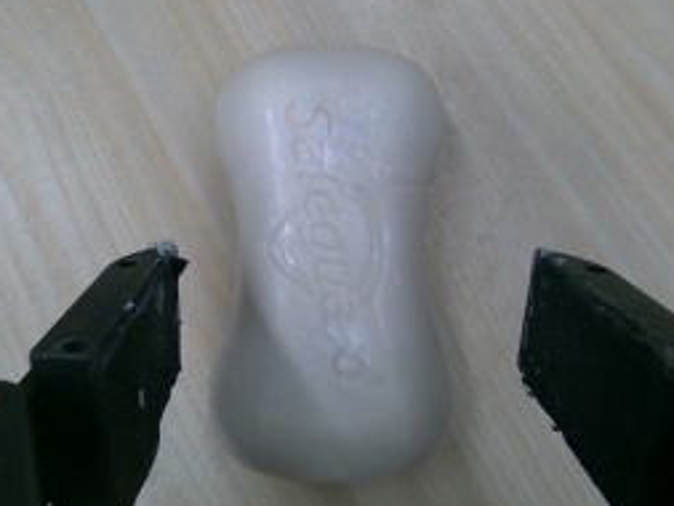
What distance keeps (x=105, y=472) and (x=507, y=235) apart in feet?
0.369

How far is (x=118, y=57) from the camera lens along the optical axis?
14.6cm

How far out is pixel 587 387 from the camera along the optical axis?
0.278 feet

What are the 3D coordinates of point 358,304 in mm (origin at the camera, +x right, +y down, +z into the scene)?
(4, 10, 114)

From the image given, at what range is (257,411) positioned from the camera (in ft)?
0.375

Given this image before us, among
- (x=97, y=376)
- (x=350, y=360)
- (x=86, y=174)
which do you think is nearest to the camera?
(x=97, y=376)

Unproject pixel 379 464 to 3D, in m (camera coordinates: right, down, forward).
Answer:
(0.008, 0.042, 0.117)

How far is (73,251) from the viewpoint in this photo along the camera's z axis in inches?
5.54

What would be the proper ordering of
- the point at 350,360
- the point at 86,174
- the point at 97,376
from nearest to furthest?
1. the point at 97,376
2. the point at 350,360
3. the point at 86,174

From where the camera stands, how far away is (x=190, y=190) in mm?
145

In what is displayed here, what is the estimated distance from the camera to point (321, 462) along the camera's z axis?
0.115 m

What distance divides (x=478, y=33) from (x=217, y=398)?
113 millimetres

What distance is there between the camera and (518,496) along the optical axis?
14.5 cm

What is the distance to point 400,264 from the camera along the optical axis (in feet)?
0.384

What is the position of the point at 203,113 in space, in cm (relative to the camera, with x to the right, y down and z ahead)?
(-3.5, -3.6, 14.7)

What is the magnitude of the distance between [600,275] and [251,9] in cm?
11.0

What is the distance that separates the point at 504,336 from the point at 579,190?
0.139 feet

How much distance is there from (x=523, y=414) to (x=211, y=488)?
7.8 cm

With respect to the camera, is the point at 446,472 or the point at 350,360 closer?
the point at 350,360

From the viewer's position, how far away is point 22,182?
0.463 ft

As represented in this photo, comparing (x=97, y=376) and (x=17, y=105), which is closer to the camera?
(x=97, y=376)

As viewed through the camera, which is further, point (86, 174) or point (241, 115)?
point (86, 174)
